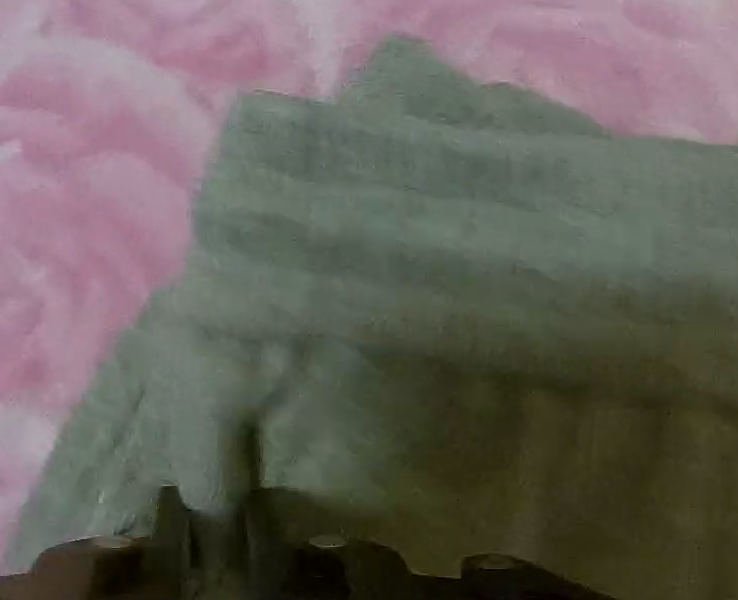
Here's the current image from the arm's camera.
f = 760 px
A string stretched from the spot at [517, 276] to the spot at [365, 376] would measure 1.3 inches.
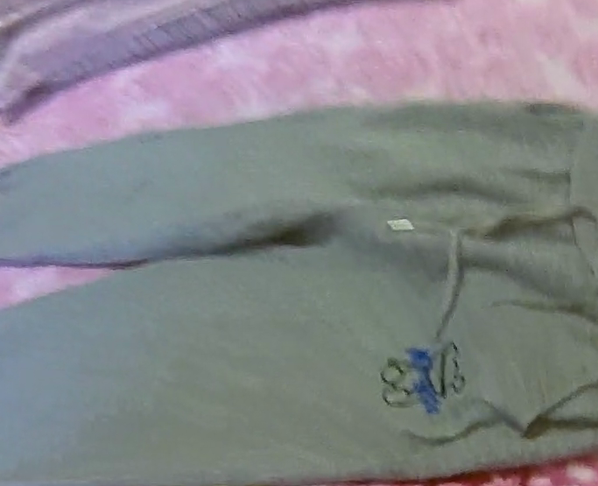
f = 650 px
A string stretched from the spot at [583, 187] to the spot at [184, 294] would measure 15.7 inches.
